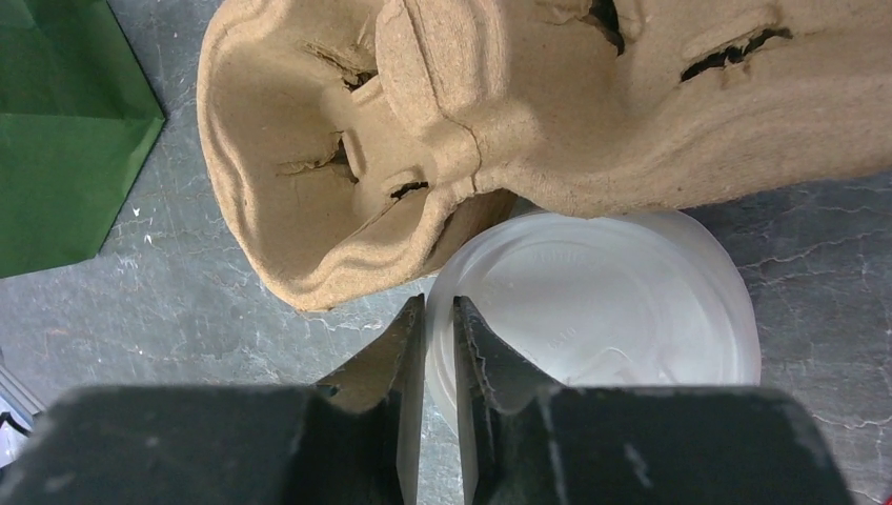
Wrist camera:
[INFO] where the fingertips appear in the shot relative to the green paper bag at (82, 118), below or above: Below.
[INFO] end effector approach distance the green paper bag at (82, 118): 15 cm.
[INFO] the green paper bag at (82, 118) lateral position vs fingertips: Left by 22 cm.
